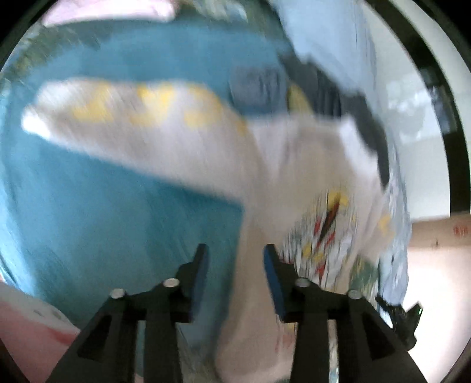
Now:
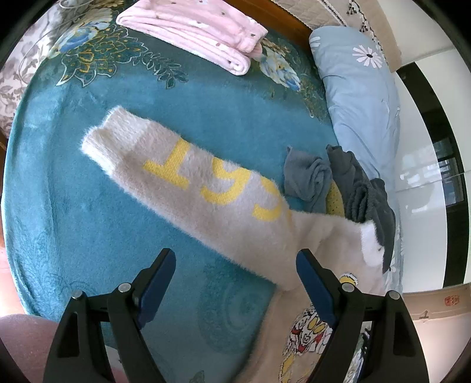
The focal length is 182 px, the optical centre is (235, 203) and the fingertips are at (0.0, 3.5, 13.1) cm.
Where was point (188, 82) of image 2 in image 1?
[114, 41]
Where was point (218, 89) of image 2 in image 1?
[147, 36]
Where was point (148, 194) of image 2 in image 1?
[76, 139]
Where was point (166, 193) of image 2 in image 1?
[92, 131]
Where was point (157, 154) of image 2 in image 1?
[82, 101]
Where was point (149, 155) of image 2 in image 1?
[75, 105]
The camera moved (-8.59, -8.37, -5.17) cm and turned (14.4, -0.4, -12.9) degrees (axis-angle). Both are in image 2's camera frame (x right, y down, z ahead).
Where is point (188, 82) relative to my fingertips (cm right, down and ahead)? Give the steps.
In image 1: (114, 41)
Lens distortion: too large to triangulate
Depth by eye ~ 23.0 cm
Right of the camera ~ -7.2 cm
Down from the camera ~ -18.7 cm
From the fingertips = (right, down, depth) - fingertips = (-7.2, -18.7, 23.0) - (0.0, 3.5, 13.1) = (-7.2, -22.2, 9.9) cm
Would the fingertips close on that exact spot? no
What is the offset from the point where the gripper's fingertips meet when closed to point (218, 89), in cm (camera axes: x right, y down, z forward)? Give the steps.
In image 1: (147, 36)
Lens distortion: too large to triangulate
Depth by eye ~ 26.1 cm
Right of the camera ~ -2.8 cm
Down from the camera ~ -19.1 cm
From the fingertips = (right, down, depth) - fingertips = (-2.8, -19.1, 26.1) - (0.0, 3.5, 13.1) = (-2.8, -22.6, 13.0) cm
Would the fingertips close on that exact spot? no
